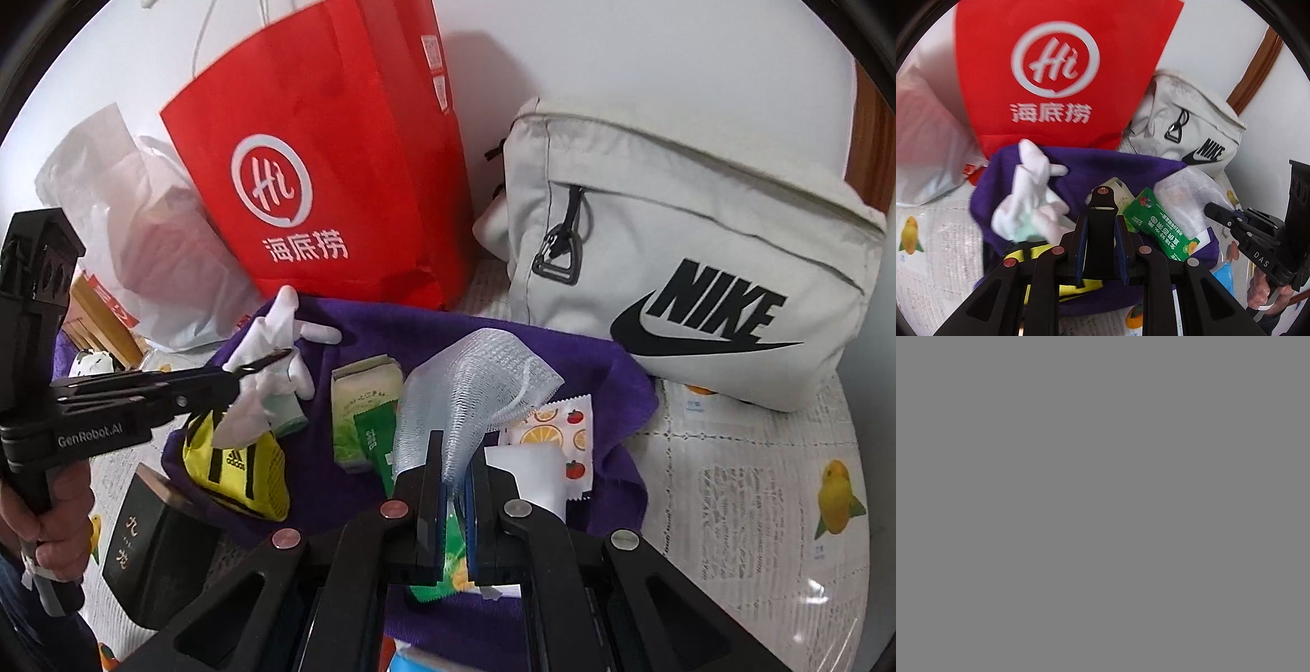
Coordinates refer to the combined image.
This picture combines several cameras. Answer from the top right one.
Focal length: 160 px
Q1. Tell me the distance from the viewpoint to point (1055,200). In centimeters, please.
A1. 19.0

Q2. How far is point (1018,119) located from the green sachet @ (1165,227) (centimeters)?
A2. 23.8

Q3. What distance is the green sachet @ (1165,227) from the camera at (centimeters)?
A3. 19.9

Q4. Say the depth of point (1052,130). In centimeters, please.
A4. 19.5

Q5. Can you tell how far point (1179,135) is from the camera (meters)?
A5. 0.251

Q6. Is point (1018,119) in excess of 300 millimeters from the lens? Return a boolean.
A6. False

